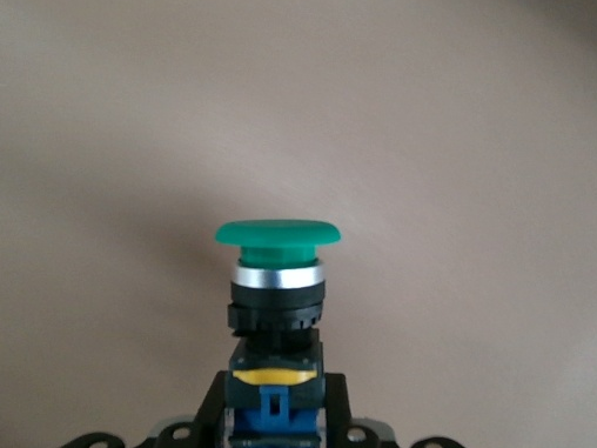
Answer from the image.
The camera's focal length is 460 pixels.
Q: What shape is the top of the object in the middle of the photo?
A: It is shaped like a wide, flattened mushroom cap.
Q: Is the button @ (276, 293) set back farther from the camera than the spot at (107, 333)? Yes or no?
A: No
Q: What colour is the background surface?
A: It is a greyish beige.
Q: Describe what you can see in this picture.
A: A push button with a broad cap and a metallic collar stands near the centre, above a black body with yellow and blue parts. Dark gripper parts with round holes show along the bottom edge. Behind it all is a plain, softly shadowed surface.
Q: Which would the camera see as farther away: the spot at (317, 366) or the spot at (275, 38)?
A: spot at (275, 38)
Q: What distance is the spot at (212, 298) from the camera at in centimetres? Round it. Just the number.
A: 31
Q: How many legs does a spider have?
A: Eight legs
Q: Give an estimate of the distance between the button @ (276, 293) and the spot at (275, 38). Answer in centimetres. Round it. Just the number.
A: 22
